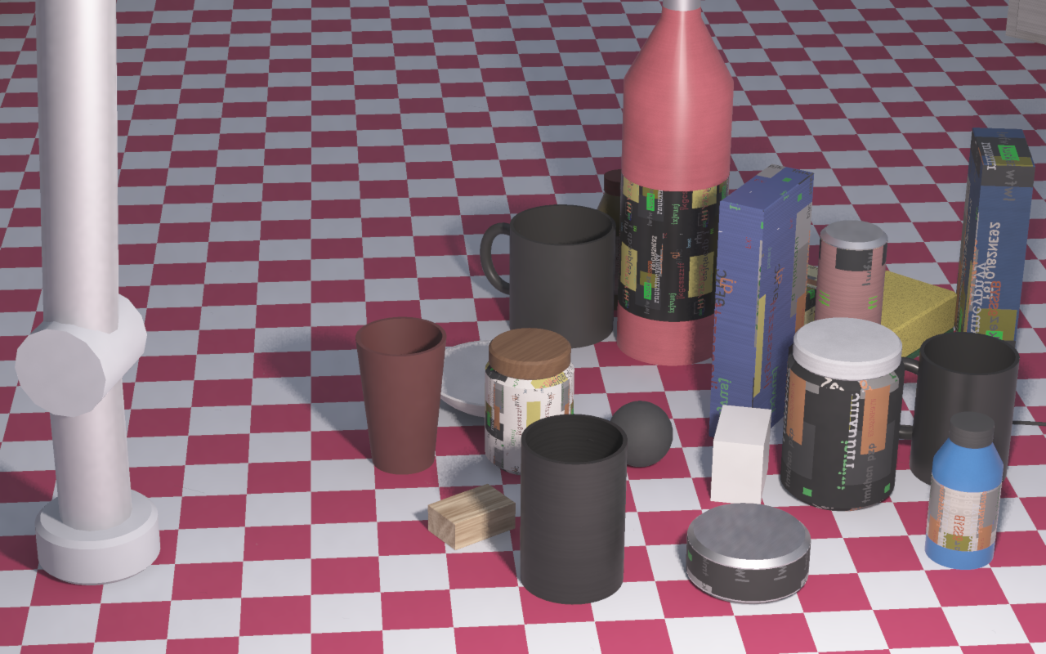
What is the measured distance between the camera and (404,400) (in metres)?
1.65

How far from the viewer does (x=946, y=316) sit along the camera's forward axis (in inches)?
74.33

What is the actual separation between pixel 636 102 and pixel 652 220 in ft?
0.32

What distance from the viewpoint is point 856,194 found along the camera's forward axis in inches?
86.36

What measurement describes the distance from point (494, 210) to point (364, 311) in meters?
0.26

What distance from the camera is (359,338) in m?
1.66

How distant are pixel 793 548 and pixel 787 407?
0.471ft

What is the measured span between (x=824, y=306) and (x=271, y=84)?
2.955 ft

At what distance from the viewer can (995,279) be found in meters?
1.82

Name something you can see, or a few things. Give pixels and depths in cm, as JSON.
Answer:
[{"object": "cup", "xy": [401, 391], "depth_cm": 164.5}, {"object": "box", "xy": [760, 289], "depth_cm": 166.7}]

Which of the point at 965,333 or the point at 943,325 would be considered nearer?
the point at 965,333

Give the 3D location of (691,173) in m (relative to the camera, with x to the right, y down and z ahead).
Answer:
(0.134, -0.122, 1.779)

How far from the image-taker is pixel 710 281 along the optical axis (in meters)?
1.83

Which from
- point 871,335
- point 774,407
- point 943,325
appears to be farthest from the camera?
point 943,325

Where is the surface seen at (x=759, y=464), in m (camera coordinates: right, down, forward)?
(0.172, 0.100, 1.630)

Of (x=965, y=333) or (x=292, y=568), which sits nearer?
(x=292, y=568)

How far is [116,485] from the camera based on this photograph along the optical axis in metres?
1.53

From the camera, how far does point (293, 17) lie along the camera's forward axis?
2690mm
